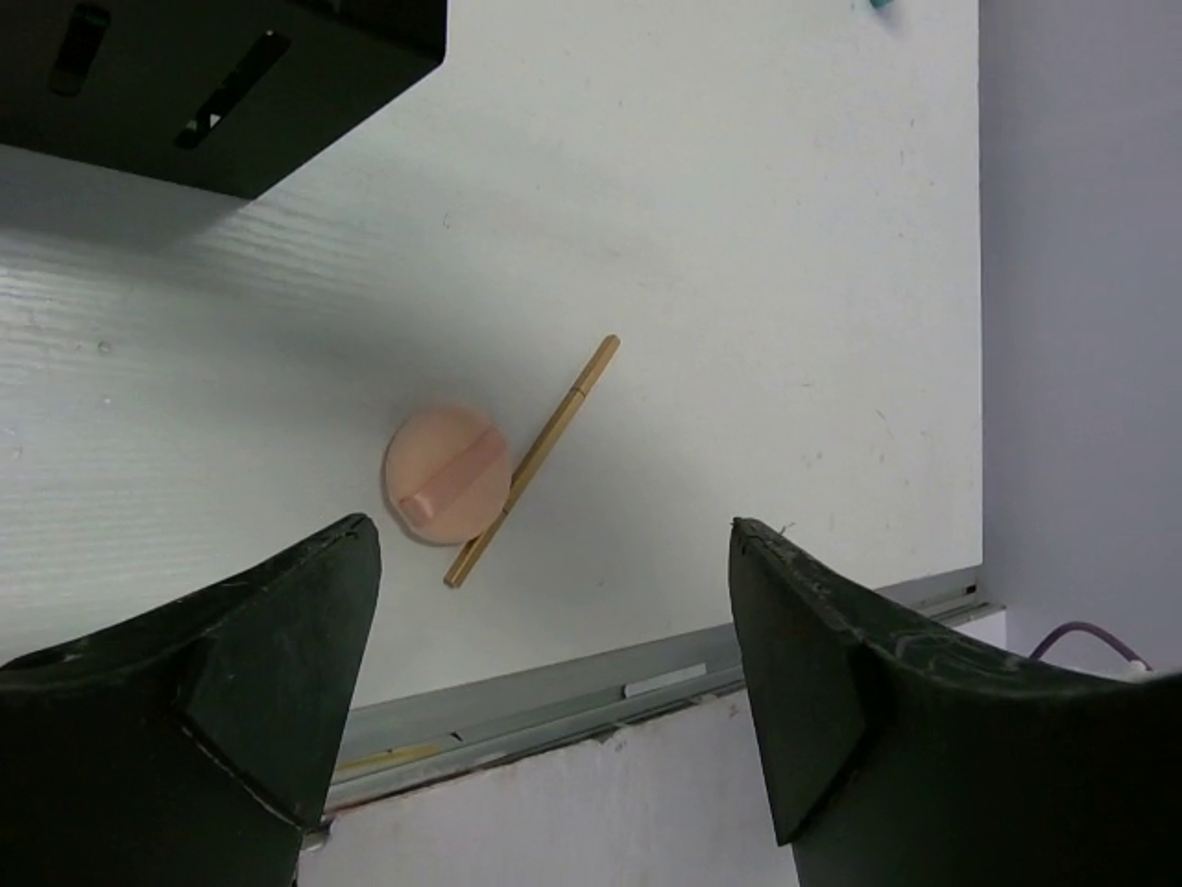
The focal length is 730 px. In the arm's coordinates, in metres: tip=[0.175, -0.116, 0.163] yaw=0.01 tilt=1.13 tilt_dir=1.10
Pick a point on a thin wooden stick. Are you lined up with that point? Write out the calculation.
Thin wooden stick: at (532, 461)
Where the gripper would land, going straight down: (261, 510)
Error right in the picture ≈ 0.122 m
Error up in the picture ≈ 0.021 m
Picture right, in the arm's axes = (cos(yaw), sin(yaw)) = (cos(0.01), sin(0.01)) = (1.000, 0.010)
Picture up, in the arm's axes = (-sin(yaw), cos(yaw)) = (-0.010, 1.000)
Move = error right × picture right + error up × picture up = 0.122 × (1.000, 0.010) + 0.021 × (-0.010, 1.000) = (0.122, 0.022) m
Goal = tip + move = (0.175, -0.116) + (0.122, 0.022) = (0.297, -0.094) m
Distance to move = √(0.122² + 0.022²) = 0.124 m
Lined up (within 0.02 m)? 0.124 ≥ 0.02, so no
